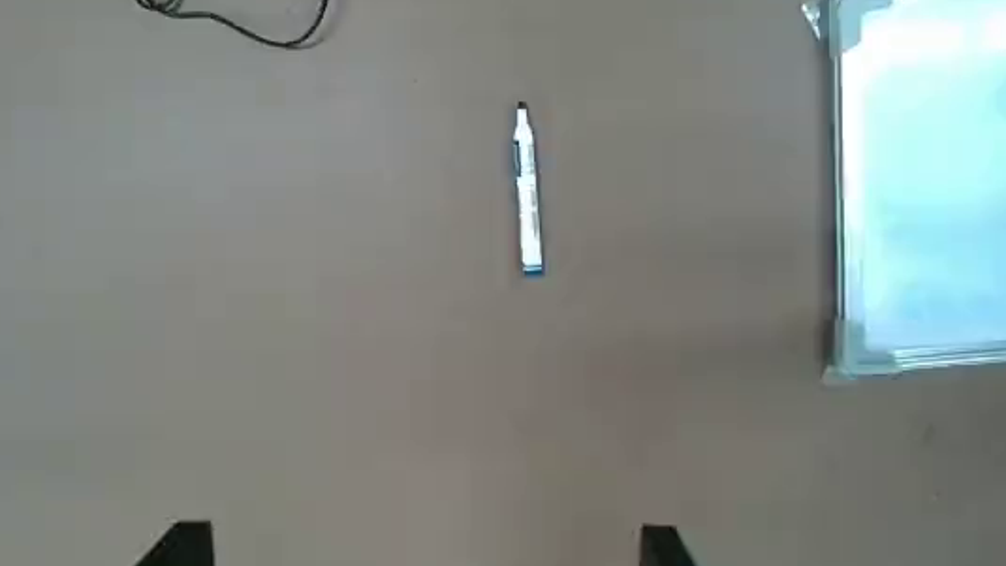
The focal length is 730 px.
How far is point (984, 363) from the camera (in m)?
0.581
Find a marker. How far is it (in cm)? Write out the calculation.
Pixel: (523, 138)
Opposite edges: (521, 102), (533, 275)
Size in the image = sqrt((533 - 521)**2 + (275 - 102)**2) = 173 px
Real size ~ 13.6 cm
Distance = focal length * real size / size in the image = 730 * 13.6 / 173 = 57.4 cm
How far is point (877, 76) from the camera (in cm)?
54.3
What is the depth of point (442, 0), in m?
0.567
